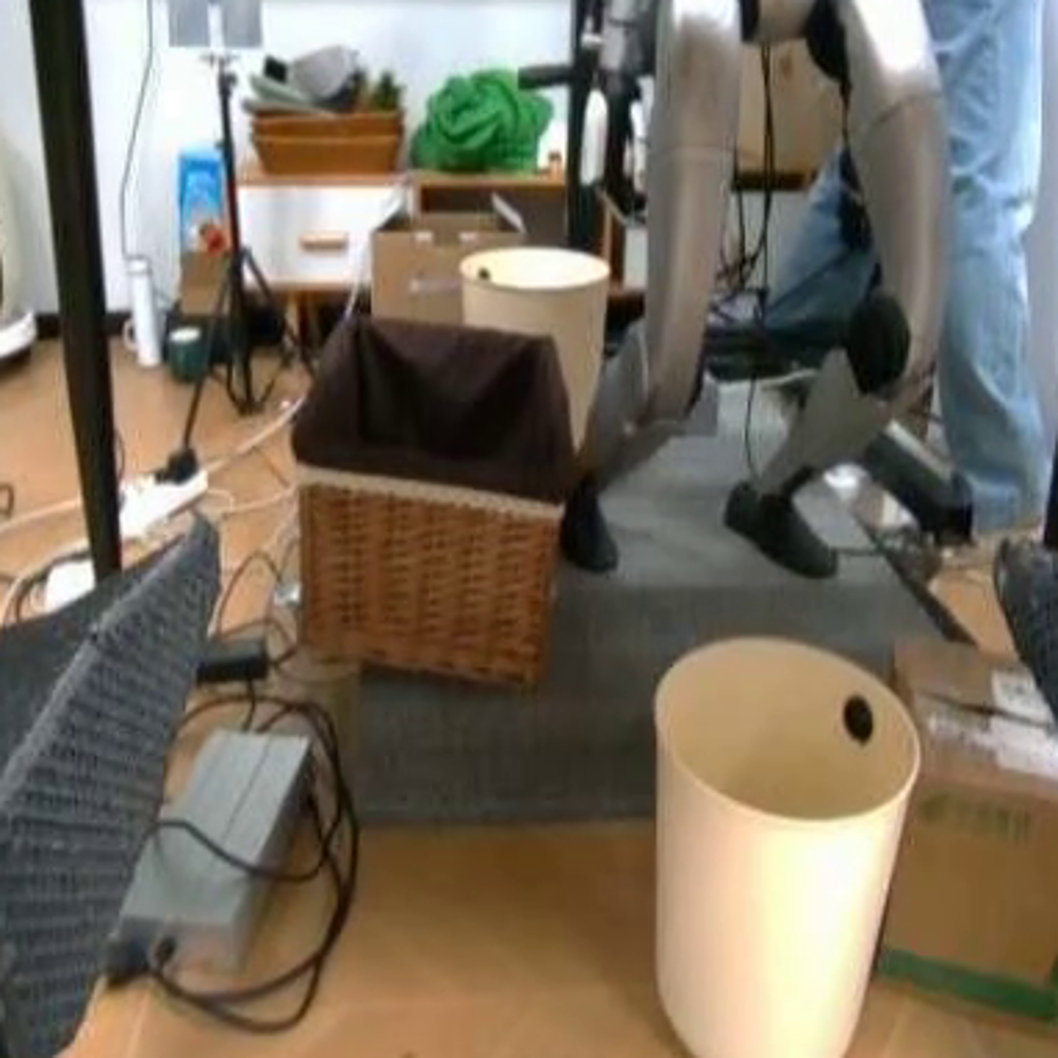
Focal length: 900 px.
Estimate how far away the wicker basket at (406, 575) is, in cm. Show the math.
Real span ≈ 29.2 cm
Endpoints: (302, 562), (549, 594)
Span in the image = √((549 - 302)² + (594 - 562)²) = 249 px
Distance from the camera = focal length × real span / span in the image = 900 × 29.2 / 249 = 105.5 cm
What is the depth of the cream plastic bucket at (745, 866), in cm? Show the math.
Real span ≈ 19.6 cm
Endpoints: (657, 866), (893, 866)
Span in the image = 893 - 657 = 236 px
Distance from the camera = focal length × real span / span in the image = 900 × 19.6 / 236 = 74.7 cm
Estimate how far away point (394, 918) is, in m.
0.981
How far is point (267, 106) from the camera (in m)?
2.281
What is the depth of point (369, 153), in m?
2.313
